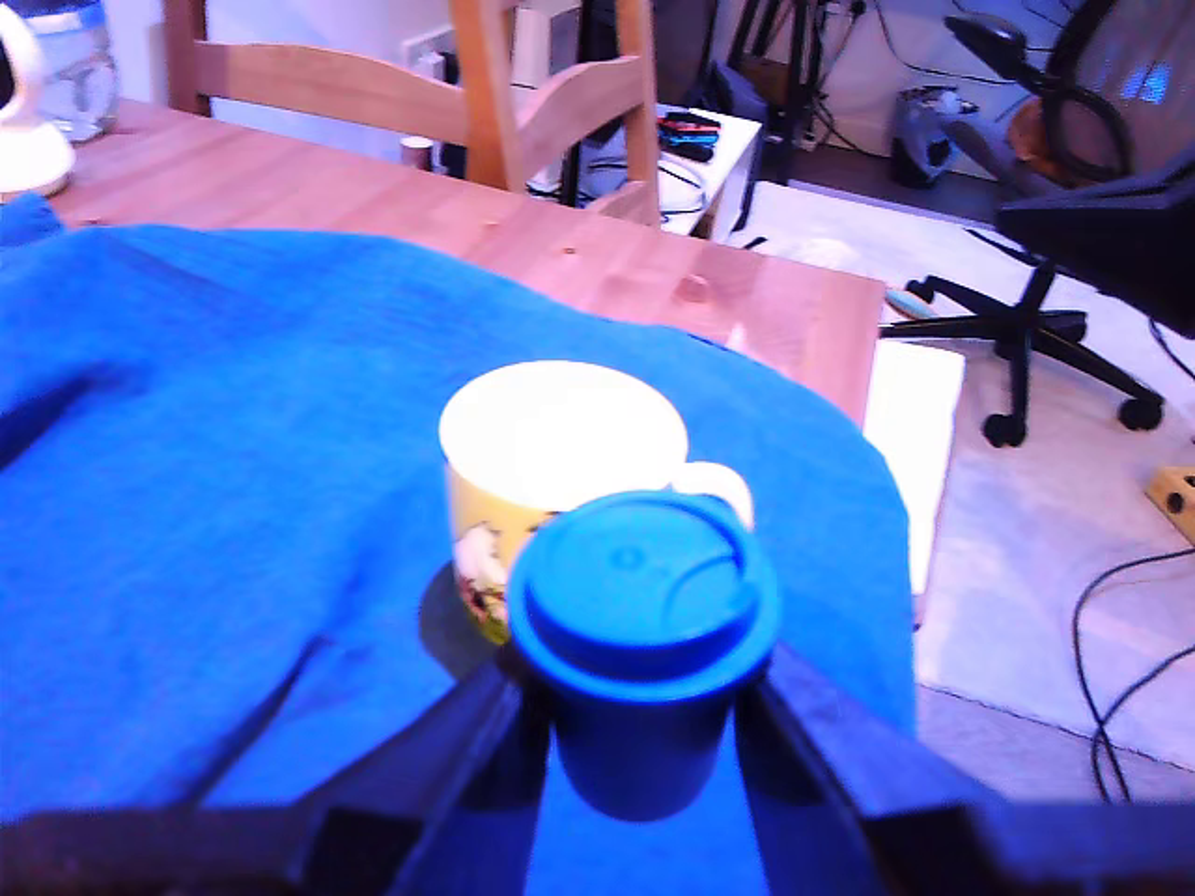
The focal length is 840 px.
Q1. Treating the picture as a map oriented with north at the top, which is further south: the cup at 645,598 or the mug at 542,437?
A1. The cup

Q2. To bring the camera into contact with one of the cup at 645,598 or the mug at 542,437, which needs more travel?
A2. The mug

